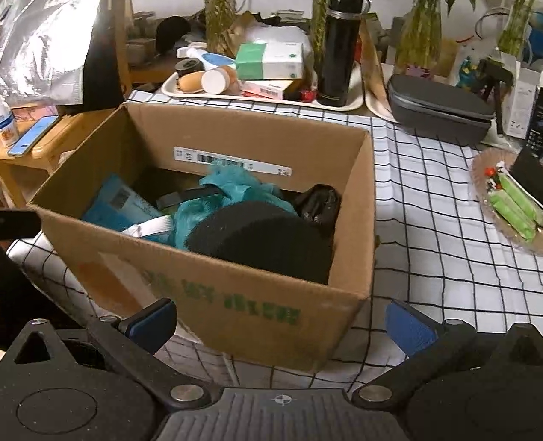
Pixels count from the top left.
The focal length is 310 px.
> What depth does the camera see the point at (34, 60) at? Use a full sentence.
From where the picture was taken, the point at (34, 60) is about 591 millimetres away.
> checking depth order, the point at (510, 66) or the point at (98, 337) nearer the camera? Use a full sentence.
Between the point at (510, 66) and the point at (98, 337), the one that comes first in depth is the point at (98, 337).
> Depth to the point at (468, 146), please. Use a full sentence.
The picture puts the point at (468, 146) at a depth of 533 millimetres.
> The point at (180, 83) or the point at (130, 251): which one is farther away from the camera? Use a full sentence.
As for the point at (180, 83) and the point at (130, 251), the farther away is the point at (180, 83).
> Need depth of the point at (274, 97) from the camera. Use a full sentence.
The picture puts the point at (274, 97) at a depth of 608 millimetres.
> If you stretched a string from the point at (34, 60) straight to the point at (98, 337), how long would it be? Use a full sentence.
The point at (34, 60) and the point at (98, 337) sit about 896 millimetres from each other.
